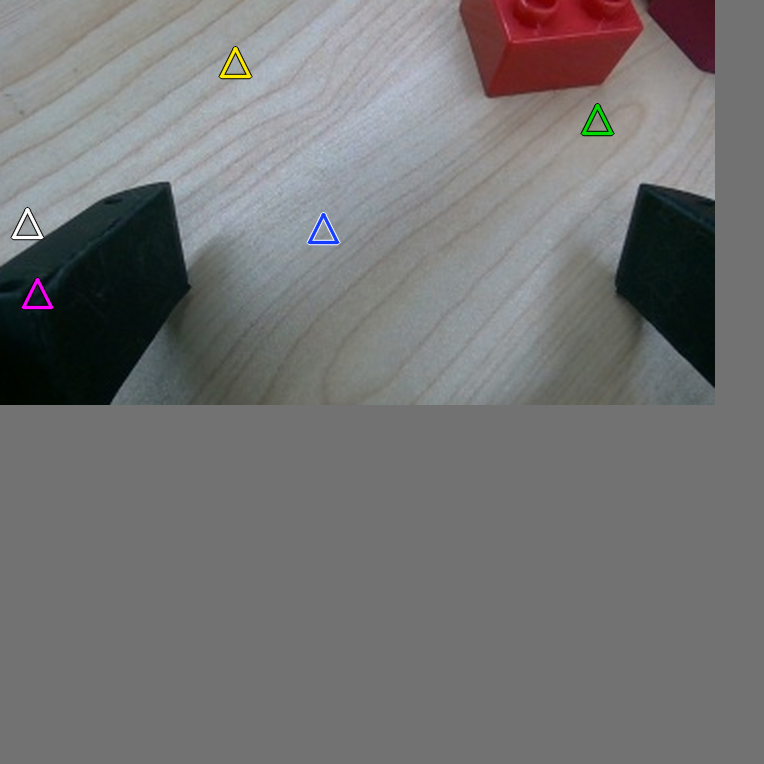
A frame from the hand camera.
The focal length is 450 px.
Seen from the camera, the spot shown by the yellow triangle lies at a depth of one hundred twenty millimetres.
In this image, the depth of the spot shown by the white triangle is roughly one hundred three millimetres.
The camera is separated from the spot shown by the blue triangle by one hundred one millimetres.
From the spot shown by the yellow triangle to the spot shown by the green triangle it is ninety-five millimetres.
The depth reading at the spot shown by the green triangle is one hundred twelve millimetres.
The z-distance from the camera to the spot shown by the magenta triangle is fifty-one millimetres.
